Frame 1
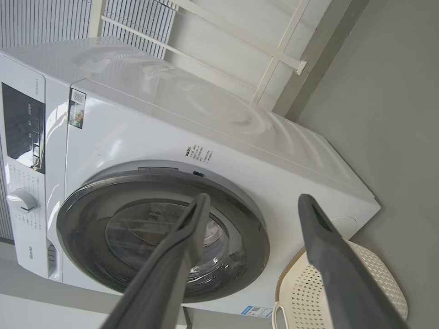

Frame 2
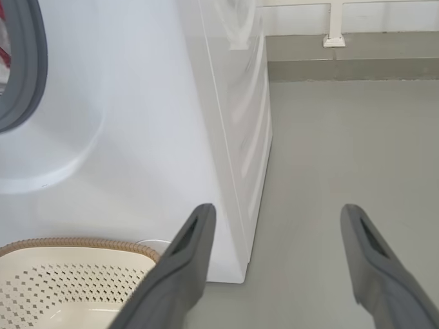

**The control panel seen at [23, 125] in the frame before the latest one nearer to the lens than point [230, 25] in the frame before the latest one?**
yes

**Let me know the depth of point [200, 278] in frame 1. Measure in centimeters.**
62.1

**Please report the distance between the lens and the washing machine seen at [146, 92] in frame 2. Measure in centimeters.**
28.5

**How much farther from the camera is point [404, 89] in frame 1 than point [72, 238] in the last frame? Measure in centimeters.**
10.1

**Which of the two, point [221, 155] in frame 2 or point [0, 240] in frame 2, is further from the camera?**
point [0, 240] in frame 2

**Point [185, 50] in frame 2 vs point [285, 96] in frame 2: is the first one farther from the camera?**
no

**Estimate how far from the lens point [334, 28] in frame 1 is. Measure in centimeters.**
98.1

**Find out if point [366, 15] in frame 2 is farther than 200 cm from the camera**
no

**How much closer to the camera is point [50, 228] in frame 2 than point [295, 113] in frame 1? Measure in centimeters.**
65.7

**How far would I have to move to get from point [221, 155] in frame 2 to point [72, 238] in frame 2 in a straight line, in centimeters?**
26.7

